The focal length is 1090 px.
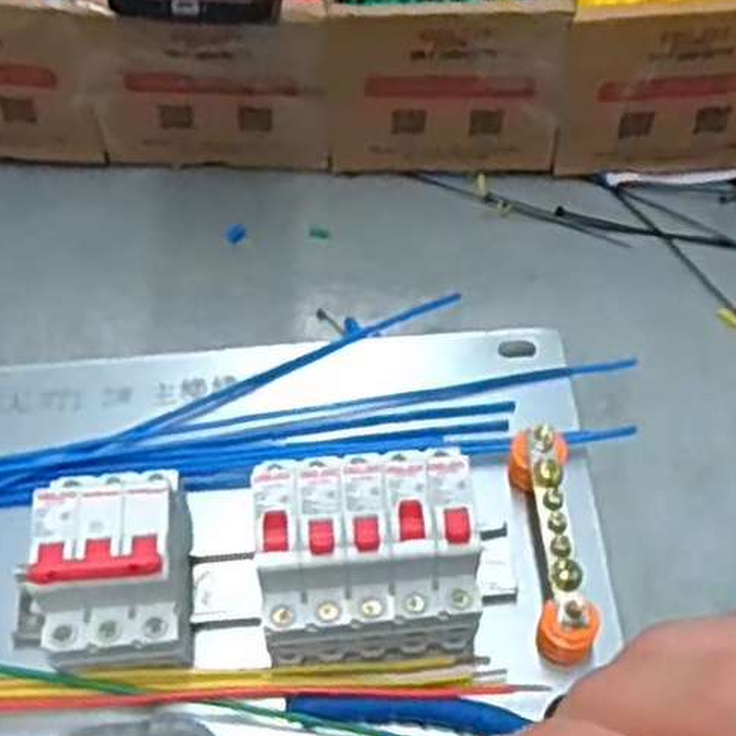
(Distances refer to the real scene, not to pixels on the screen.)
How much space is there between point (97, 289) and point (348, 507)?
0.801 feet

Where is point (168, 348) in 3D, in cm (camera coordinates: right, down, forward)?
(-10.4, -1.0, 58.0)

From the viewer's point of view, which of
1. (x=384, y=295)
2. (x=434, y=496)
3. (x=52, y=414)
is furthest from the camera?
(x=384, y=295)

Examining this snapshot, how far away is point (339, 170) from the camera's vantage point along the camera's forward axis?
65.4cm

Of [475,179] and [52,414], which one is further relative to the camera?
[475,179]

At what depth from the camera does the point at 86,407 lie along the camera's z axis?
1.786ft

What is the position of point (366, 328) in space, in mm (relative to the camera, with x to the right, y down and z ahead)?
(0, -20, 584)

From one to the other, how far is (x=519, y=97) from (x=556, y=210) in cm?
7.1

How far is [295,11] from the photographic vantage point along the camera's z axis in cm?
56.4

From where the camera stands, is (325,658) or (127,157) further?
(127,157)

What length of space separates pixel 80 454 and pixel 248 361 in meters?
0.10

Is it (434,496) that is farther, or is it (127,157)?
(127,157)

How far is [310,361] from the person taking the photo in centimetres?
56.3

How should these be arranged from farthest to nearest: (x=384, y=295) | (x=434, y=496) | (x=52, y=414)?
(x=384, y=295) > (x=52, y=414) > (x=434, y=496)

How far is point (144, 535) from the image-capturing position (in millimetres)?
428

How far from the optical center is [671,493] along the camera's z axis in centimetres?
53.1

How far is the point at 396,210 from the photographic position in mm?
640

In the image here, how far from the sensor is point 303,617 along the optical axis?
0.44 m

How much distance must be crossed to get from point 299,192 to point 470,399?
183 millimetres

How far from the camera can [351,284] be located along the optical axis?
606mm

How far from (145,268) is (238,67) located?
12.1 centimetres

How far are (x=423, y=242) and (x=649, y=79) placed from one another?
0.15 metres

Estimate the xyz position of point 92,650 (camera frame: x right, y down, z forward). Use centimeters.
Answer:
(-10.8, 11.2, 42.8)
